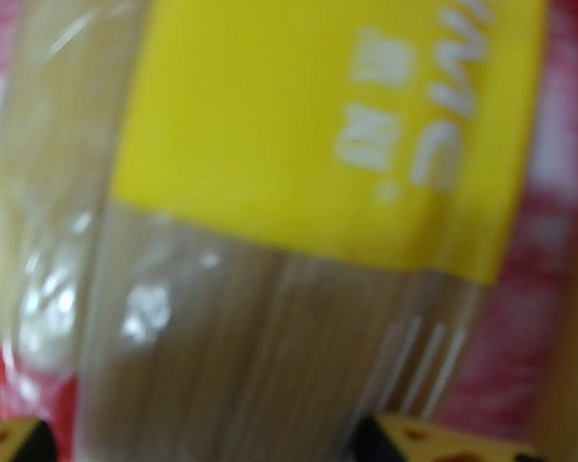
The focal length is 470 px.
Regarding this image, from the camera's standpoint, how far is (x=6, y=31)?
12.8 cm

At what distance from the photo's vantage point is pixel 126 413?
0.09 meters

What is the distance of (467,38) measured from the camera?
0.253 feet

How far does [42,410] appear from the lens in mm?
97

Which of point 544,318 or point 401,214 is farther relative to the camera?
point 544,318

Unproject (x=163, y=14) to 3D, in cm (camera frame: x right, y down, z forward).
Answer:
(-2.2, -4.0, 7.7)

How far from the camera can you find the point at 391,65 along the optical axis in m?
0.07

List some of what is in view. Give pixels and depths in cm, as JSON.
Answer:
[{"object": "yellow pack", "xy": [333, 93], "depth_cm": 7.6}]

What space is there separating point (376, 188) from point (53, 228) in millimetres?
66

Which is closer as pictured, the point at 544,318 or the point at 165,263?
the point at 165,263

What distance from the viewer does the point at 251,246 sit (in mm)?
80

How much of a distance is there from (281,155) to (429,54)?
3.3 centimetres

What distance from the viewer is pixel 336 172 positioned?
0.256ft

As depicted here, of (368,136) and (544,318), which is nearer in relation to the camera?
(368,136)

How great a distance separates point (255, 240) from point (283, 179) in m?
0.01

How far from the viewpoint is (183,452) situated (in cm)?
8.6

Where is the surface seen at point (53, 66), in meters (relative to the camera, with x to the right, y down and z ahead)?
(-0.050, -0.036, 0.087)

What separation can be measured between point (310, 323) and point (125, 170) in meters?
0.04
